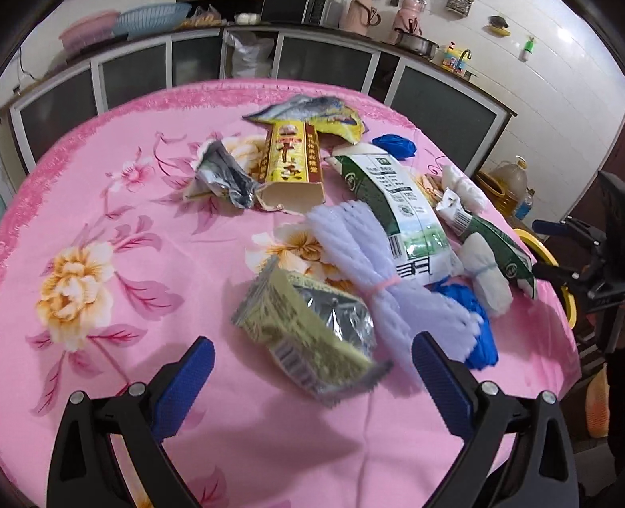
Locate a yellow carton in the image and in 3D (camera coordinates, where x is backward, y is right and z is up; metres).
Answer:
(291, 160), at (-0.210, -0.019, 0.084)

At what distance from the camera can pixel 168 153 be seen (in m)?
0.250

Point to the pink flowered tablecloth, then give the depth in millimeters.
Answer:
(113, 220), 174 millimeters

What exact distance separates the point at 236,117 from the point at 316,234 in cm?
28.8

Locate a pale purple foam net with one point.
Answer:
(373, 271)

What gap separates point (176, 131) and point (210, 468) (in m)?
0.384

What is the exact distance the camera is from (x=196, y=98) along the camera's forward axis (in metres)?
0.386

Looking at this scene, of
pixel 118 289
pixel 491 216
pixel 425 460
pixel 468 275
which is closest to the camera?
pixel 425 460

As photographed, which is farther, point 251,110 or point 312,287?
point 251,110

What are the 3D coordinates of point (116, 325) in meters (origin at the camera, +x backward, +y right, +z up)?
(-0.122, -0.133, -0.046)

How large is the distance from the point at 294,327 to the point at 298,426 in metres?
0.061

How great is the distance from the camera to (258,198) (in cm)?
20.3

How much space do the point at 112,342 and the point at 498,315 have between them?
30.8 cm

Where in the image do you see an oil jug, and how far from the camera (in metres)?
(511, 187), 1.323 metres

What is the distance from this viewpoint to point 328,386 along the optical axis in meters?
0.104

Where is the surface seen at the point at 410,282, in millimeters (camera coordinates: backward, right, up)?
(-151, 64, -18)

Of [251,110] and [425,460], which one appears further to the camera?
[251,110]

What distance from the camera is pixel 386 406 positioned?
127 mm

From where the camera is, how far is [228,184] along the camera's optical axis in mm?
186

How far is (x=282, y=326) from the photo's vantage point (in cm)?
11.7

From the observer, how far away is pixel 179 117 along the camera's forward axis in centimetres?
32.1
